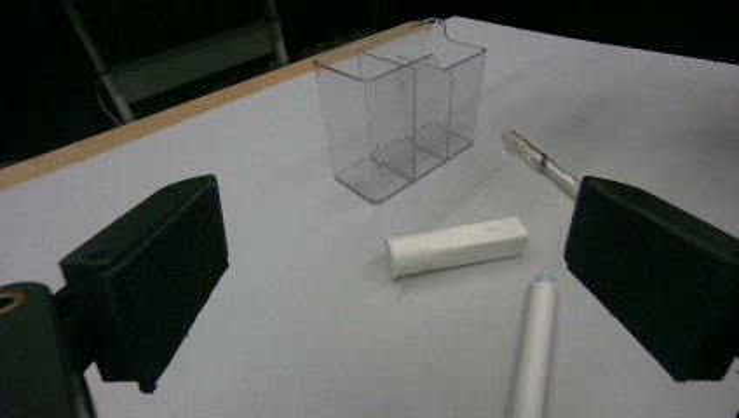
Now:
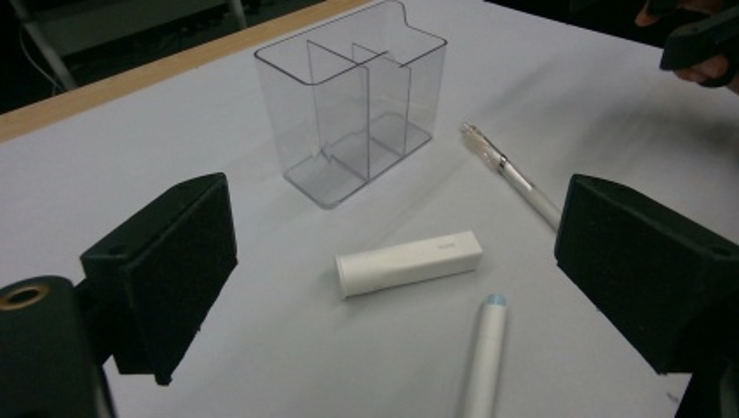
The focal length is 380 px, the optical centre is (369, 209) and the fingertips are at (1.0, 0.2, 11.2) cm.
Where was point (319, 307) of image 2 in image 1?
[370, 287]
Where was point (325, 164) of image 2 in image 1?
[373, 167]
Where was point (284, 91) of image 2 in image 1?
[340, 91]
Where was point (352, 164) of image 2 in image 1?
[399, 167]
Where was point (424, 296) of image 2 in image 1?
[472, 278]
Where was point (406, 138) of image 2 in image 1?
[449, 144]
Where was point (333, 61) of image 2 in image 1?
[383, 65]
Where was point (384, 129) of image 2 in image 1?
[427, 137]
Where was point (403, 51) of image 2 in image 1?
[445, 59]
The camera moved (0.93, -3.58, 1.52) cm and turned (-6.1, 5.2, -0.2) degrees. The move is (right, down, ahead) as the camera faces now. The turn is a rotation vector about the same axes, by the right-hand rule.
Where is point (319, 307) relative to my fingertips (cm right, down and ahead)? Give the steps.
Same point in image 1: (370, 287)
Lens distortion: small
Corrected for the turn = (370, 287) rotated by (6.1, -5.2, 0.2) degrees = (335, 246)
Parallax in y = 246 - 307 = -61 px
Pixels from centre = 246 - 209 = 37 px
Depth = (focal length × move down - pixels from centre × move ahead) / parallax = (380 × (-3.58) - 37 × 1.52) / (-61) = (-1360.4 - 56.24) / (-61) = -1416.64 / (-61) = 23.2 cm
Right of the camera = (x - centre x) × depth / focal length = (319 - 369) × 23.2 / 380 = -3.1 cm
Down from the camera = (y - centre y) × depth / focal length = (307 - 209) × 23.2 / 380 = 6.0 cm
Offset = (right, down, depth) - fingertips = (-3.1, 6.0, 23.2) - (1.0, 0.2, 11.2) = (-4.1, 5.8, 12.0) cm
Between the fingers? no
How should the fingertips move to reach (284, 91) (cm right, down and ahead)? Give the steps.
Same point in image 1: (340, 91)
Lens distortion: small
Corrected for the turn = (340, 91) rotated by (6.1, -5.2, 0.2) degrees = (304, 43)
Parallax in y = 43 - 91 = -48 px
Pixels from centre = 43 - 209 = -166 px
Depth = (focal length × move down - pixels from centre × move ahead) / parallax = (380 × (-3.58) - (-166) × 1.52) / (-48) = (-1360.4 - (-252.32)) / (-48) = -1108.08 / (-48) = 23.1 cm
Right of the camera = (x - centre x) × depth / focal length = (284 - 369) × 23.1 / 380 = -5.2 cm
Down from the camera = (y - centre y) × depth / focal length = (91 - 209) × 23.1 / 380 = -7.2 cm
Offset = (right, down, depth) - fingertips = (-5.2, -7.2, 23.1) - (1.0, 0.2, 11.2) = (-6.2, -7.4, 11.9) cm
Between the fingers? no
